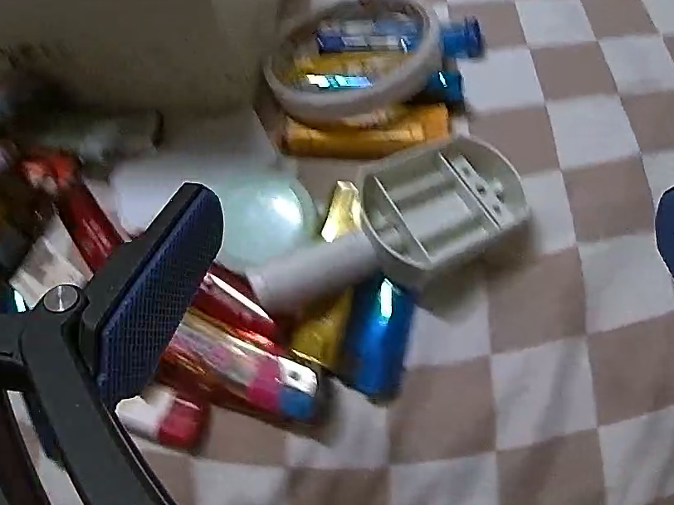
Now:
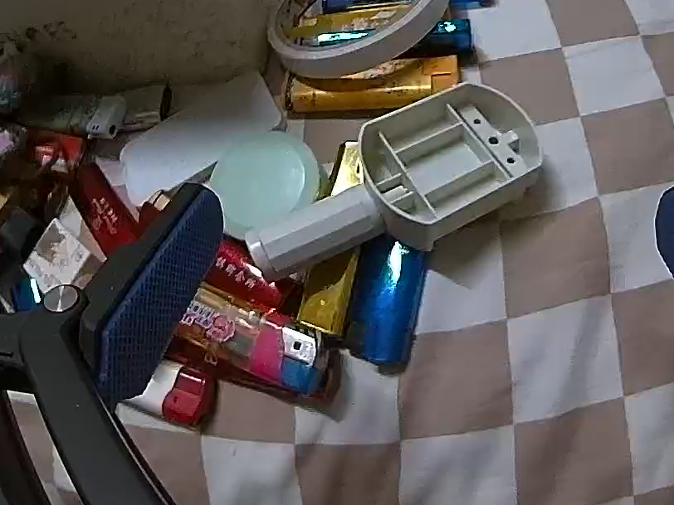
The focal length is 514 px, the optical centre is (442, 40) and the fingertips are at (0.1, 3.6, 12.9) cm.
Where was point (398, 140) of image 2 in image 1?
[392, 185]
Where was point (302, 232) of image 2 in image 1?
[299, 268]
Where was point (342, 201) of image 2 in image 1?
[338, 241]
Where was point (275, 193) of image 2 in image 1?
[271, 229]
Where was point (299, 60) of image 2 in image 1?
[296, 102]
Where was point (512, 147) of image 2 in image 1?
[499, 196]
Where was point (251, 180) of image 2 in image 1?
[246, 214]
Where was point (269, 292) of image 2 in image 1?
[266, 324]
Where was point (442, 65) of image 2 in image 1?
[432, 114]
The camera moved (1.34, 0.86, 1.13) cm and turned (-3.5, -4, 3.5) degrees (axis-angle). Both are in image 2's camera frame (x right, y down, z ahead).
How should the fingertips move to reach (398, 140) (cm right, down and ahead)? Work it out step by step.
Same point in image 1: (392, 185)
Lens distortion: small
Corrected for the turn = (392, 185) rotated by (3.5, 4, -3.5) degrees = (436, 153)
Parallax in x = 436 − 398 = 38 px
Pixels from centre = 436 − 442 = -6 px
Depth = (focal length × move right − pixels from centre × move ahead) / parallax = (514 × 1.34 − (-6) × 1.13) / 38 = (688.76 − (-6.78)) / 38 = 695.54 / 38 = 18.3 cm
Right of the camera = (x − centre x) × depth / focal length = (398 − 442) × 18.3 / 514 = -1.6 cm
Down from the camera = (y − centre y) × depth / focal length = (140 − 40) × 18.3 / 514 = 3.6 cm
From the fingertips = (right, down, depth) − fingertips = (-1.6, 3.6, 18.3) − (0.1, 3.6, 12.9) = (-1.7, 0.0, 5.4) cm
Between the fingers? no
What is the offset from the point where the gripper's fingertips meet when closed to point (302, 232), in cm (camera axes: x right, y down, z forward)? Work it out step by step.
Same point in image 1: (299, 268)
Lens distortion: significant, but it mostly cancels in the depth
Corrected for the turn = (299, 268) rotated by (3.5, 4, -3.5) degrees = (353, 235)
Parallax in x = 353 − 302 = 51 px
Pixels from centre = 353 − 442 = -89 px
Depth = (focal length × move right − pixels from centre × move ahead) / parallax = (514 × 1.34 − (-89) × 1.13) / 51 = (688.76 − (-100.57)) / 51 = 789.33 / 51 = 15.5 cm
Right of the camera ≈ -4.6 cm
Down from the camera ≈ 6.3 cm
From the fingertips = (right, down, depth) − fingertips = (-4.6, 6.3, 15.5) − (0.1, 3.6, 12.9) = (-4.7, 2.7, 2.6) cm
Between the fingers? no
